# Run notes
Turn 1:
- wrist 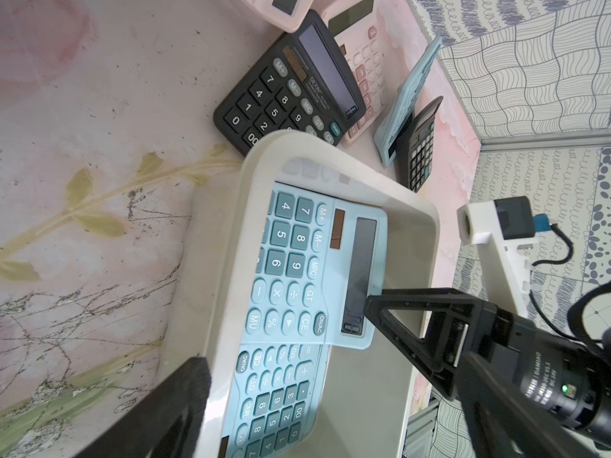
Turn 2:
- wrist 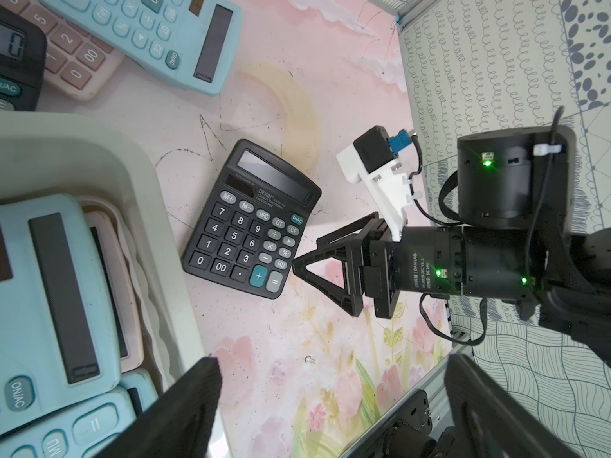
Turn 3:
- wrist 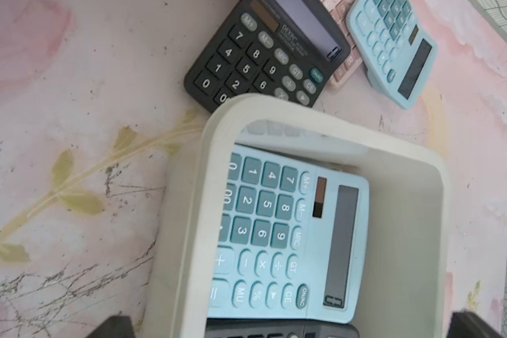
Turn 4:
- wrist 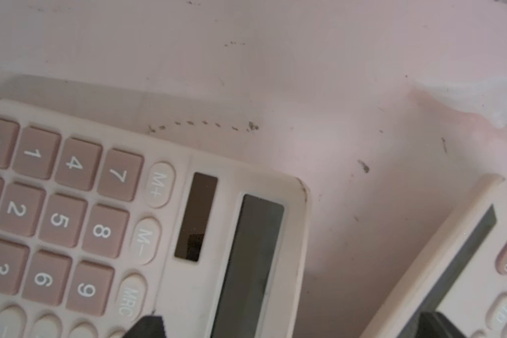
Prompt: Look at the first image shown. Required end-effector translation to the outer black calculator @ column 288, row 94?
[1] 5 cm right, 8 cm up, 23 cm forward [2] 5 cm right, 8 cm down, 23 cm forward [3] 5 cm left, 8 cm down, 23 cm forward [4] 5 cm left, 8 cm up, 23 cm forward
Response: 4

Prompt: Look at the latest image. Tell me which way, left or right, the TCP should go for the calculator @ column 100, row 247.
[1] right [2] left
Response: 2

